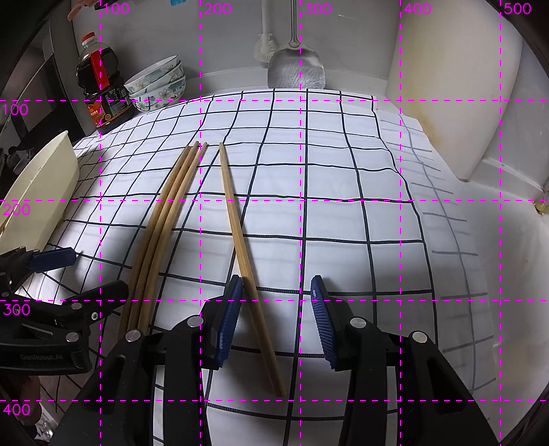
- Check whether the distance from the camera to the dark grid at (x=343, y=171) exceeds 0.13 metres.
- yes
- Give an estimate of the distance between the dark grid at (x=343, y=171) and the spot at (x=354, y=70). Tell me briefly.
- My estimate is 0.312 metres.
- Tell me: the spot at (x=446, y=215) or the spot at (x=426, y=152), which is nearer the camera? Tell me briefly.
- The spot at (x=446, y=215), I think.
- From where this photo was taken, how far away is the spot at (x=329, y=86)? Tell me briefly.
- It's about 0.337 metres away.
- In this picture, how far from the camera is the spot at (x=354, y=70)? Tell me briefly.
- It's about 0.305 metres away.
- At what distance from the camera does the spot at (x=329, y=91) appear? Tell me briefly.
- Estimated at 0.241 metres.
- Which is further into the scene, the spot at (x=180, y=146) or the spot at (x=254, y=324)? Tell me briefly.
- The spot at (x=180, y=146), I'd say.
